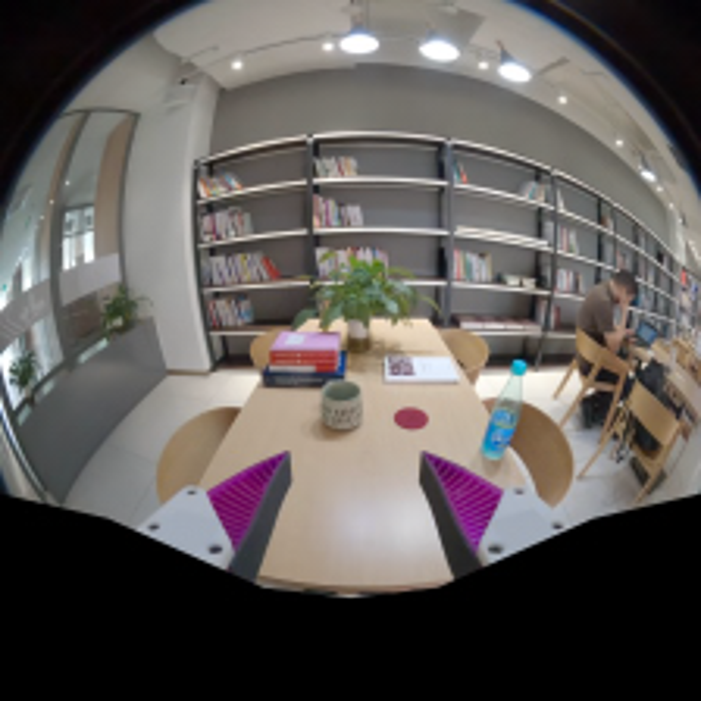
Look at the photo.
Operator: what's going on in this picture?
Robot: a gripper is held over a light wooden table with a few everyday items on it, in a library-like room with bookshelves and a person sitting off to the right.
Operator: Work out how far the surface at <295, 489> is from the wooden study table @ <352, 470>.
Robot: 0.12 m
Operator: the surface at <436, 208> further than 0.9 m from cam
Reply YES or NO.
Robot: YES
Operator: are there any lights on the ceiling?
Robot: yes, several
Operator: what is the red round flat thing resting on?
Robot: the wooden table
